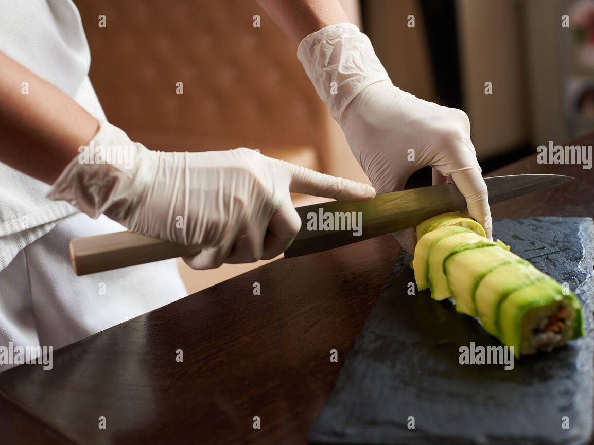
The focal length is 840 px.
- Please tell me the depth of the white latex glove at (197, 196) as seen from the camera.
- around 22.4 inches
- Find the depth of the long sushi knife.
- around 24.2 inches
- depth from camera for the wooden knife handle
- around 21.8 inches
